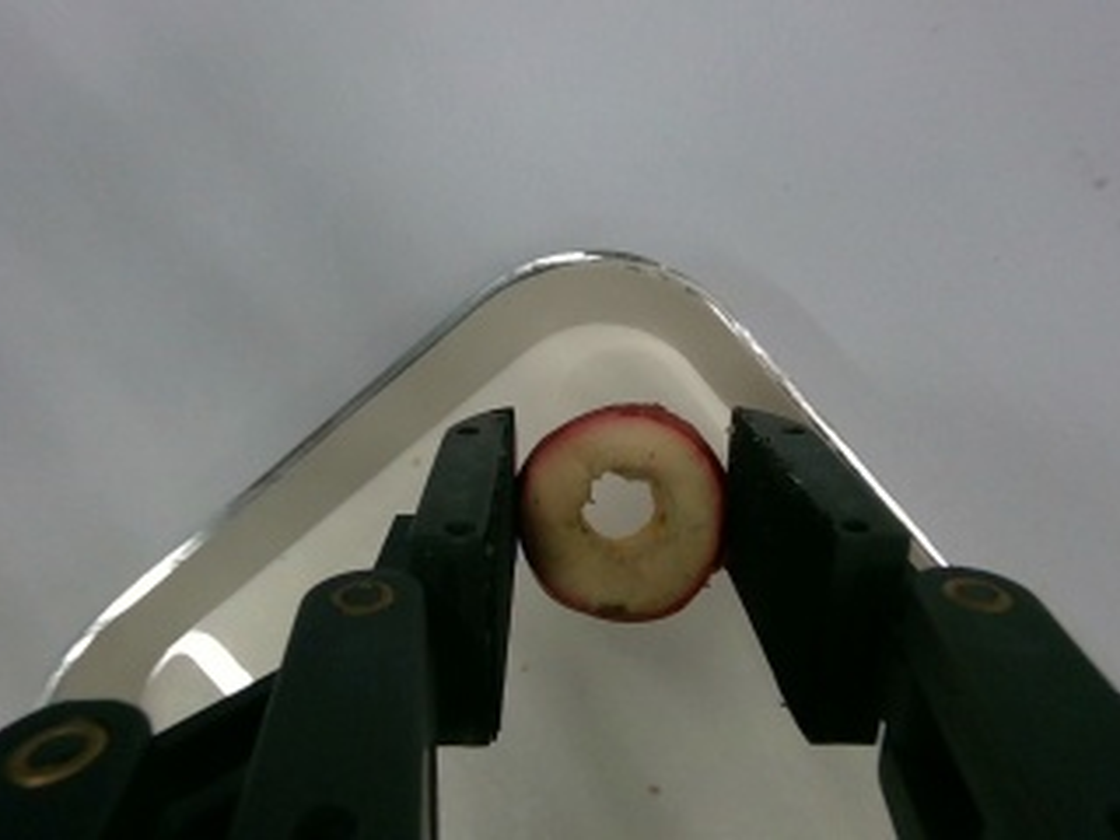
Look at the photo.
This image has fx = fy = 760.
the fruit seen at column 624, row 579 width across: 0.9 in.
